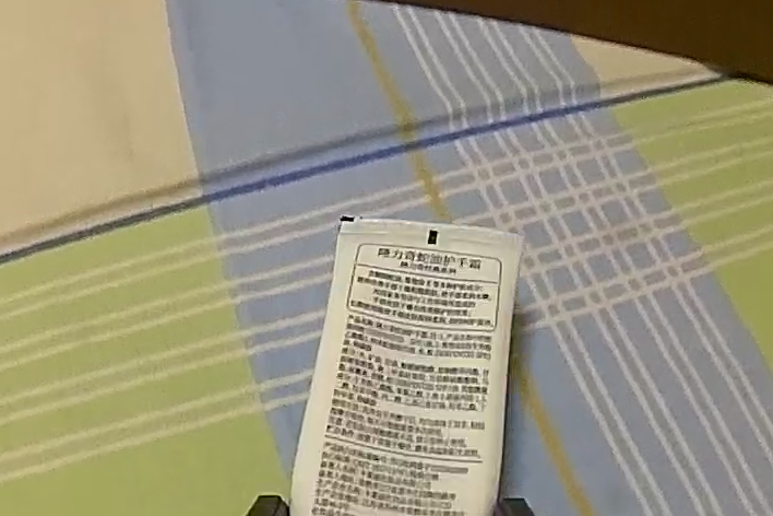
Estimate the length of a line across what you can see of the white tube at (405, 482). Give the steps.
True span ~ 4.1 cm
Edges: (293, 470), (498, 492)
Span in the image = sqrt((498 - 293)**2 + (492 - 470)**2) = 206 px
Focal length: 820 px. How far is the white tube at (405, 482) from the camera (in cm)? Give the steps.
Depth = focal length * true span / span in the image = 820 * 4.1 / 206 = 16.3 cm
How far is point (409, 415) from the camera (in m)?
0.164
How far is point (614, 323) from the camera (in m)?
0.238
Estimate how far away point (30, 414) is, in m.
0.215
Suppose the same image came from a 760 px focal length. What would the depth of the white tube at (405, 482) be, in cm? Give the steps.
Depth = focal length * true span / span in the image = 760 * 4.1 / 206 = 15.1 cm
